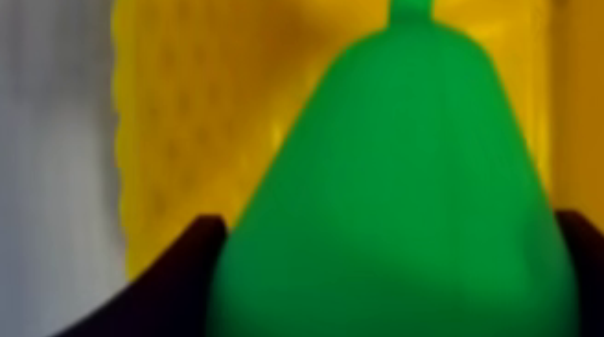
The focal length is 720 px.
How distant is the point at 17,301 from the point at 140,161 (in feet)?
0.611

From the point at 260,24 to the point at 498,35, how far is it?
0.102m

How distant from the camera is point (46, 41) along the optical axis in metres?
0.307

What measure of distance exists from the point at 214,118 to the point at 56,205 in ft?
0.414

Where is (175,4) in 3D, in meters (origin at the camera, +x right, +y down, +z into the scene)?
(-0.038, -0.048, 0.205)

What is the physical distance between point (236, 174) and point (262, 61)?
0.050m

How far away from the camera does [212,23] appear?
0.232 metres

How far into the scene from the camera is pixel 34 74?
31.0 centimetres

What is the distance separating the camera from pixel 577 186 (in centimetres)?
29.1

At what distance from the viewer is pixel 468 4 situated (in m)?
0.294

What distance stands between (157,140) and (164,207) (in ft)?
0.064

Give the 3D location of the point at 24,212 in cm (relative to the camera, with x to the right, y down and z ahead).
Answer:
(-13.3, 2.3, 32.3)

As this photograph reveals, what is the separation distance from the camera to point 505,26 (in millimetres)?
293

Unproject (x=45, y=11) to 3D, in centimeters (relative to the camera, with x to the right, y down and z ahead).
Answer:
(-11.8, -6.9, 30.5)

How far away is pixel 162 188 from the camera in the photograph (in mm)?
202

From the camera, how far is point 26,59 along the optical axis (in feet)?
1.014

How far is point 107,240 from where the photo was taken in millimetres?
323
